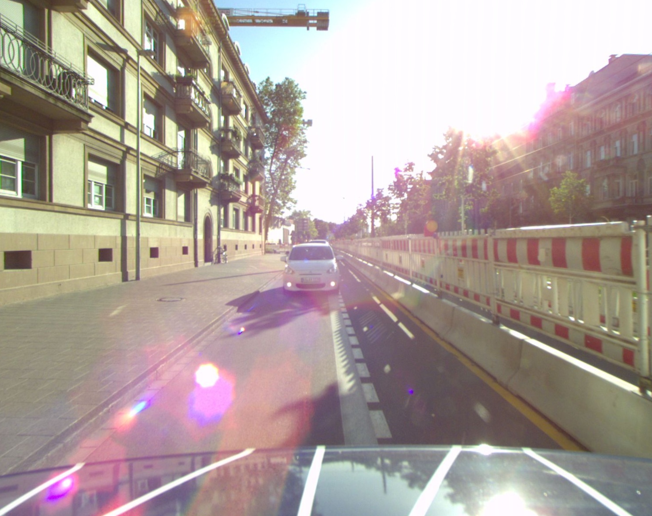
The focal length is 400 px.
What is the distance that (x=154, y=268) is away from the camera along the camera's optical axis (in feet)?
52.9

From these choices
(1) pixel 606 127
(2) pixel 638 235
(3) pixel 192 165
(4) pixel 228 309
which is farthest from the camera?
(1) pixel 606 127

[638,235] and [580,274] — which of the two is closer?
[580,274]

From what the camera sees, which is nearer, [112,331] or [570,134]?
[112,331]

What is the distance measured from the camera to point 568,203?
24.0 meters

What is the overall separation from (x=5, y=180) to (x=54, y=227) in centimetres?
151

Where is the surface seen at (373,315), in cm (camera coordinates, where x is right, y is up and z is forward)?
(103, -125, 889)

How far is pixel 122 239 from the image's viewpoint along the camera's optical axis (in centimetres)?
1360

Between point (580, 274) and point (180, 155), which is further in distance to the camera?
point (180, 155)

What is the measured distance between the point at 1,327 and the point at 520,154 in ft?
250

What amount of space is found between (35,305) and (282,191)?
150ft

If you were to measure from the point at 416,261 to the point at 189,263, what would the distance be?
14.7m

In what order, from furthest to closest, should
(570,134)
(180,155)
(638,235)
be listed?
(570,134) > (638,235) > (180,155)

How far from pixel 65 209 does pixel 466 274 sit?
1036 cm

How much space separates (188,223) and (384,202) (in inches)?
715

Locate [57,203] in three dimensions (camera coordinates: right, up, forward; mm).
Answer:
(-7014, 1427, 10348)

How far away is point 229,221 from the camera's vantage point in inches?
1125

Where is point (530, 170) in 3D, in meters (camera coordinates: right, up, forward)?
(29.03, 12.41, 57.00)

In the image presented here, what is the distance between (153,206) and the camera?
16785 millimetres

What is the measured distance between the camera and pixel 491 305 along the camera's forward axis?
4.67 metres

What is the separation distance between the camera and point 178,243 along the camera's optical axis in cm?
1876

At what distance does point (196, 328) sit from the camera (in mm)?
7636

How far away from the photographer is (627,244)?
3886 cm
